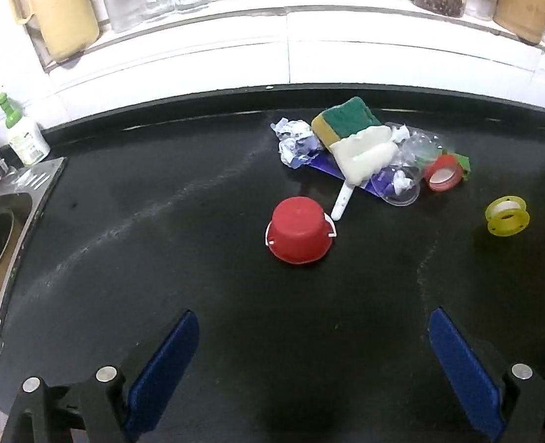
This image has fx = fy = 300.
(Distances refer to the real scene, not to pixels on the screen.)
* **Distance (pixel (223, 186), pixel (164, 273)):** 13.5 cm
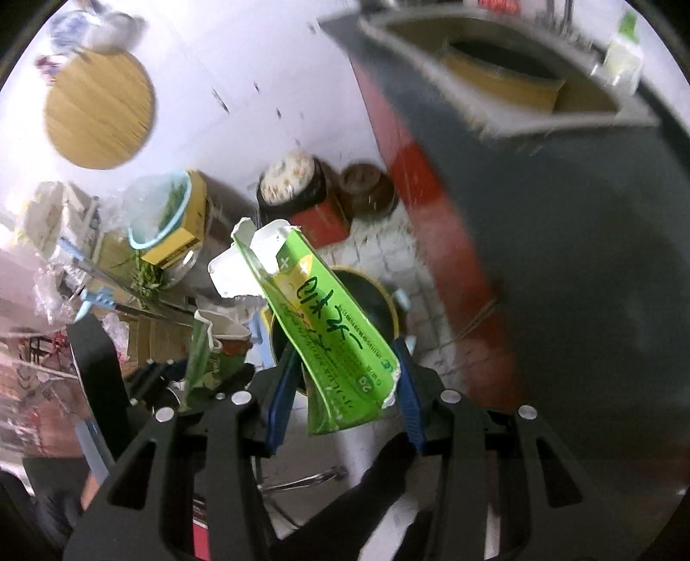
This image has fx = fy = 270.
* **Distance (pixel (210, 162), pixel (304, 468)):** 123.9 cm
